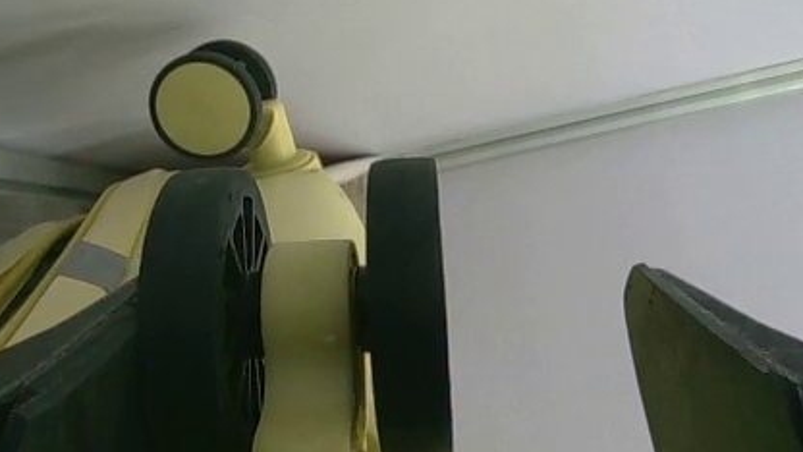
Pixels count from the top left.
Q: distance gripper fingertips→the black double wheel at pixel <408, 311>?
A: It measures 30 mm.
